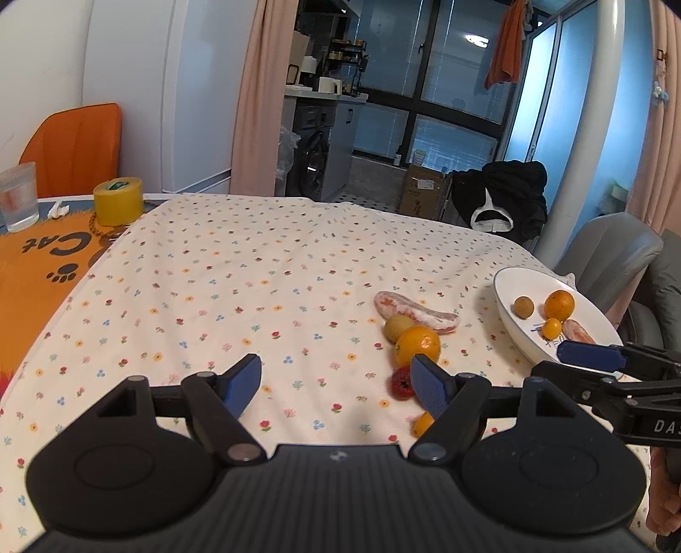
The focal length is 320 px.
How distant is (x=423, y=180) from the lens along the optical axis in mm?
2355

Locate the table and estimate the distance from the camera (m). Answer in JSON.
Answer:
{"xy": [256, 272], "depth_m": 0.326}

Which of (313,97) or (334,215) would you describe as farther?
(313,97)

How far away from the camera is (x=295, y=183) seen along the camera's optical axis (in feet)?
5.607

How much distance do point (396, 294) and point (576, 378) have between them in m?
0.208

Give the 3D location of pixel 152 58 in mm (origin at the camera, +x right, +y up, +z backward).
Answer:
(-538, 657, -623)

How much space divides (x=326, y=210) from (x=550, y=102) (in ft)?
6.001

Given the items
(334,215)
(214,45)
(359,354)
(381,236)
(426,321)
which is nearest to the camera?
(359,354)

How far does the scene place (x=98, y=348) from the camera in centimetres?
20.0

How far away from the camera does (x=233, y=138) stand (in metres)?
1.055

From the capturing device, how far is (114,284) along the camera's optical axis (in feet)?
0.854

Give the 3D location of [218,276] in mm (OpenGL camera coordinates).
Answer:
(-122, 9, -310)

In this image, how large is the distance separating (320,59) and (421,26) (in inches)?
37.19

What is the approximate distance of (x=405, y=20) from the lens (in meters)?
2.006

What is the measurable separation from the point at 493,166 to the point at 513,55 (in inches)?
41.43

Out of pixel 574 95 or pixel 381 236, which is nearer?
pixel 381 236

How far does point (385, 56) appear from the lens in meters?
2.243

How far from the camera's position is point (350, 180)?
9.138 ft
